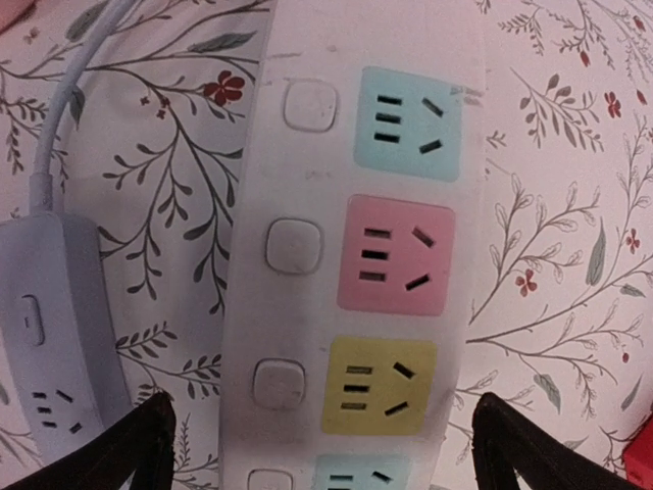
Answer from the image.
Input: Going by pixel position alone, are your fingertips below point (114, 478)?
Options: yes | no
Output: no
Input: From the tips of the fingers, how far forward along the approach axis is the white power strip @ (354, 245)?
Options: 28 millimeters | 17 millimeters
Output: 28 millimeters
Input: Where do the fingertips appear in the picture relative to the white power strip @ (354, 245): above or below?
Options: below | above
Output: below
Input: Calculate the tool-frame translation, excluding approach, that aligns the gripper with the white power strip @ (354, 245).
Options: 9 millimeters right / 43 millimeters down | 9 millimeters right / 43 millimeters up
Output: 9 millimeters right / 43 millimeters up
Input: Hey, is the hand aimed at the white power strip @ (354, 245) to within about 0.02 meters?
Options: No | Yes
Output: No
